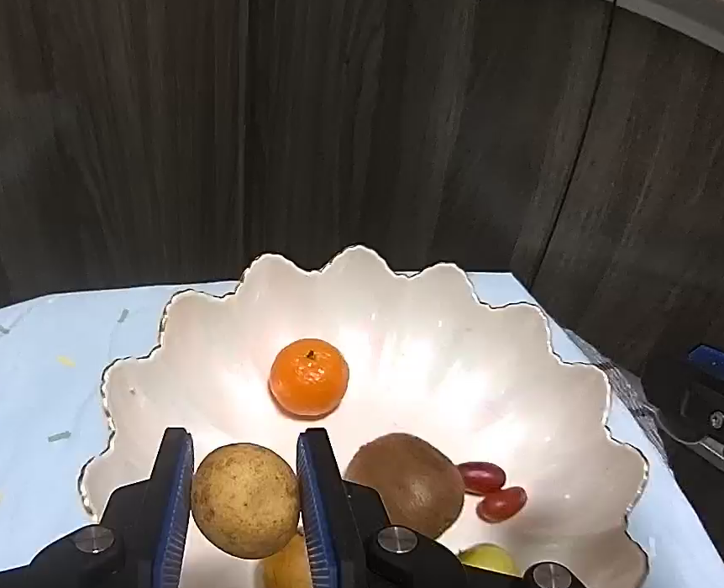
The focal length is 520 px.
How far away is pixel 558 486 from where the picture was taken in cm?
27.3

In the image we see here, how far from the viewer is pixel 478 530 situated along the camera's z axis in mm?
264

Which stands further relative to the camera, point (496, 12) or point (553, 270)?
point (553, 270)

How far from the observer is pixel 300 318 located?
1.056 ft

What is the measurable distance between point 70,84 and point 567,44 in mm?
426

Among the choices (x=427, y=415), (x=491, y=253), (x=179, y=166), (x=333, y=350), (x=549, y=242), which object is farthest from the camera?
(x=179, y=166)

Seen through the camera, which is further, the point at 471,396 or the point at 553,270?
the point at 553,270

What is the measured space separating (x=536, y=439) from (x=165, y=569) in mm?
275

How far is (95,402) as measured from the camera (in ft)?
0.936

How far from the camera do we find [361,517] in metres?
0.084

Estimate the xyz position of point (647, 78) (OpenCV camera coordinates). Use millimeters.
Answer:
(235, -166, 340)

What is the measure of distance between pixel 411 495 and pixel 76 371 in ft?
0.752

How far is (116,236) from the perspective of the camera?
50.8 cm

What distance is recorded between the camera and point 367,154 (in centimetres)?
52.8

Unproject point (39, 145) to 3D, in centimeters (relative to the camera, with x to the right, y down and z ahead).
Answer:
(-27.8, -13.7, 37.8)

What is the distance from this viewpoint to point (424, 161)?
496 mm

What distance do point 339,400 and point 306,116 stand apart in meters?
0.360

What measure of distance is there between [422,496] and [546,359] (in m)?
0.132

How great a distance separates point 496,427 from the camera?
315 millimetres

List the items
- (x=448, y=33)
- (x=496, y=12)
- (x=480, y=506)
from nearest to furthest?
(x=480, y=506) < (x=496, y=12) < (x=448, y=33)

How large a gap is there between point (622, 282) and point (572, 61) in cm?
19.4

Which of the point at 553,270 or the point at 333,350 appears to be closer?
the point at 333,350

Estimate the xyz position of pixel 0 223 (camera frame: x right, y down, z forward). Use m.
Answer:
(-0.317, -0.068, 0.375)
